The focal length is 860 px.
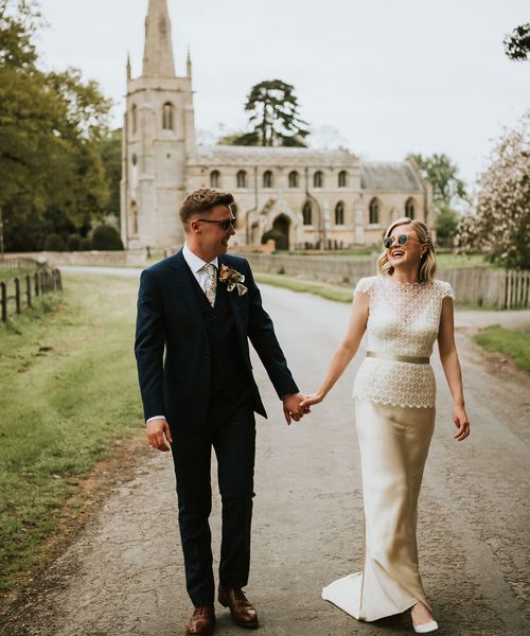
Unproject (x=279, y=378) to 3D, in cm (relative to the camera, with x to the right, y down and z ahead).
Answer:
(8, 34, 484)

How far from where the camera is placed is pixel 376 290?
4711 millimetres

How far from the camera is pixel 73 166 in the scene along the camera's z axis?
133 ft

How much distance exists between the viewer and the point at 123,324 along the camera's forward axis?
2169 centimetres

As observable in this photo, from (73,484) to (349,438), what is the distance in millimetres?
2911

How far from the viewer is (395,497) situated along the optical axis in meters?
4.46

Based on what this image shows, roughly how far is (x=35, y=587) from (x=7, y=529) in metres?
1.12

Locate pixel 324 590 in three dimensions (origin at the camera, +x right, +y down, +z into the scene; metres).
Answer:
(0.33, 1.51, 4.74)

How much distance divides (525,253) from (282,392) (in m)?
20.9

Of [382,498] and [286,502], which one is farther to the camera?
[286,502]

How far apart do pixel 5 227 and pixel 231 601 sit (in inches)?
2785

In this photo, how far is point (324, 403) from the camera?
36.0 ft

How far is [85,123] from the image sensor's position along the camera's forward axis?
4344cm

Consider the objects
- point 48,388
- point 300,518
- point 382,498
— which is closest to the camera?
point 382,498

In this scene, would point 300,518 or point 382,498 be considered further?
point 300,518

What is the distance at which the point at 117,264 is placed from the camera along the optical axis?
2309 inches

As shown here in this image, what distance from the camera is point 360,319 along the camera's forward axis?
15.5 ft

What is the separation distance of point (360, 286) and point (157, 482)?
3.38m

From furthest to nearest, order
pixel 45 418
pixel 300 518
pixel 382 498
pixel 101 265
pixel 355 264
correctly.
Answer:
1. pixel 101 265
2. pixel 355 264
3. pixel 45 418
4. pixel 300 518
5. pixel 382 498

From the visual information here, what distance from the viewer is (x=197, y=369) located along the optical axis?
4.45 meters

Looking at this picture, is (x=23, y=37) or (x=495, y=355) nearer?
(x=495, y=355)

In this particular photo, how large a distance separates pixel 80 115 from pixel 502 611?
41260 mm

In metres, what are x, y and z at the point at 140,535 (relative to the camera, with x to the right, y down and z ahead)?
(-0.85, 1.49, 5.88)
